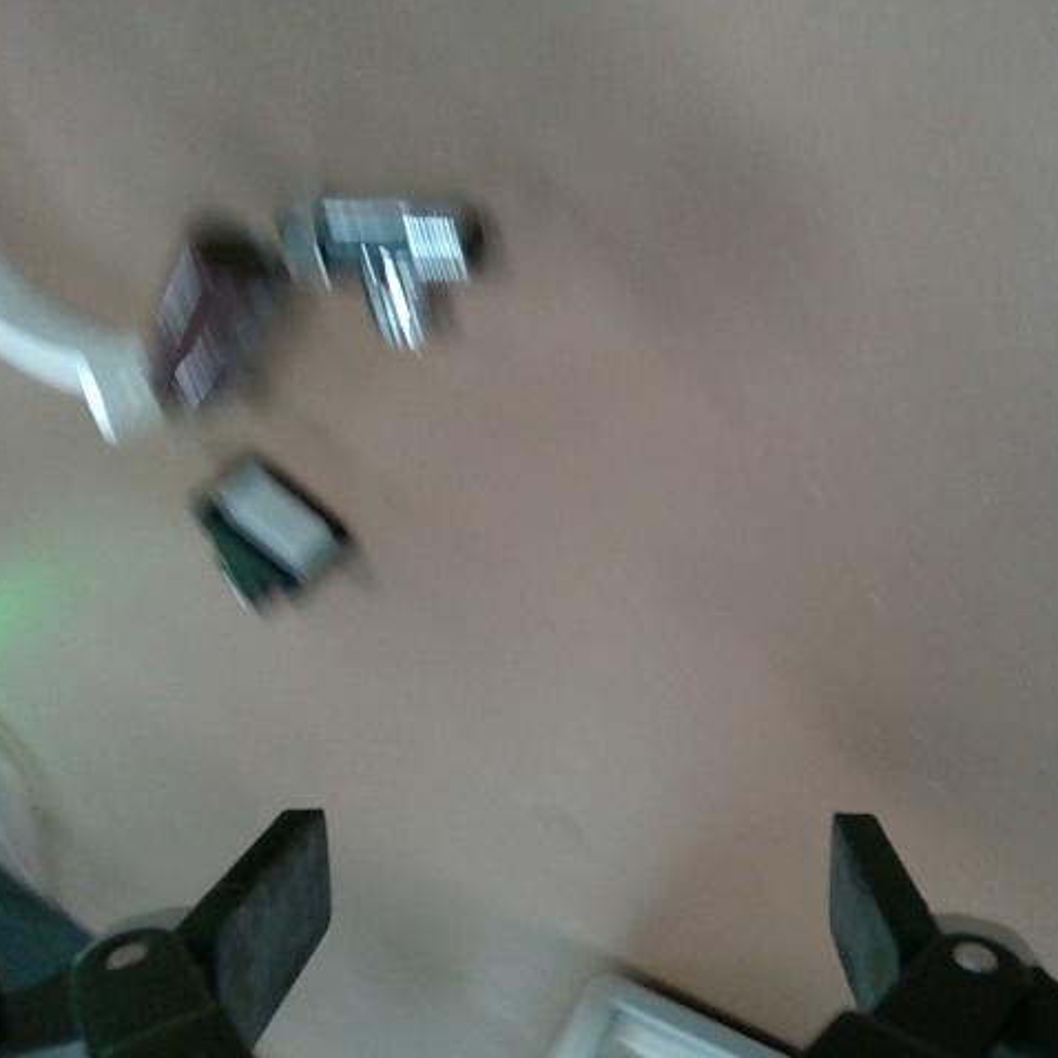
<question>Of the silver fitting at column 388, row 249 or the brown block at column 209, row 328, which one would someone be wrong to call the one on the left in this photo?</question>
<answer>the silver fitting</answer>
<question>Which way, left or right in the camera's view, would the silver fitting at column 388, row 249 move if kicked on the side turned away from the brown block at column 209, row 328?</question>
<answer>left</answer>
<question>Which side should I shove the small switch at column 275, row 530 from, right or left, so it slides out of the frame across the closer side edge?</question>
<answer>right</answer>
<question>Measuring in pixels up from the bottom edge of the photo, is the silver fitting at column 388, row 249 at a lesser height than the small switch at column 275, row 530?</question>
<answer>no</answer>
